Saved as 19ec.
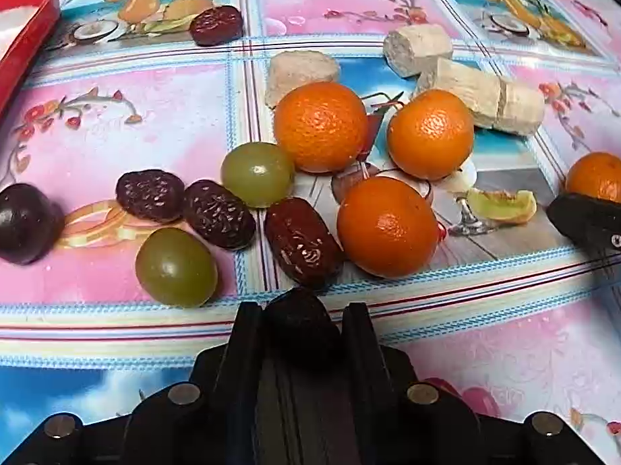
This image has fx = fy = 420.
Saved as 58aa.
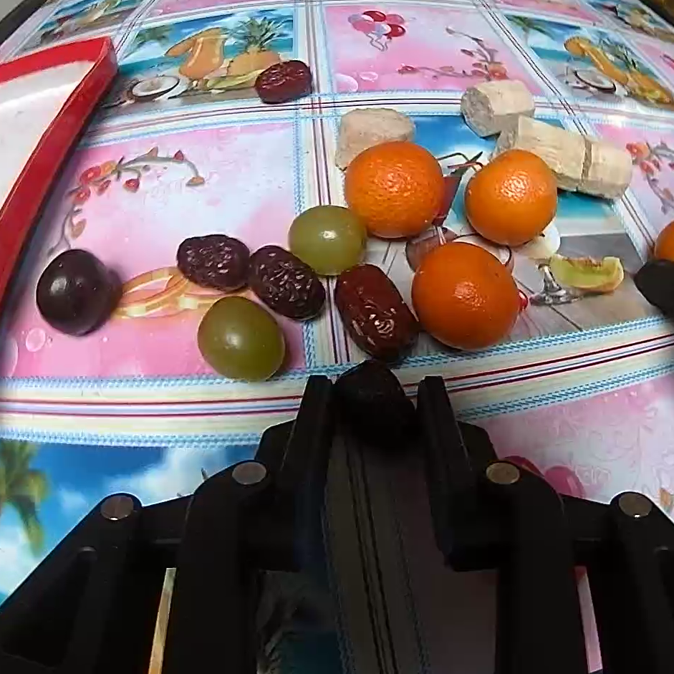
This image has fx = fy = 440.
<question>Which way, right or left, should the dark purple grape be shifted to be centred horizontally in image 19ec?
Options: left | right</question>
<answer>right</answer>
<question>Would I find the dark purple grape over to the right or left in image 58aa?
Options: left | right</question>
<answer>left</answer>
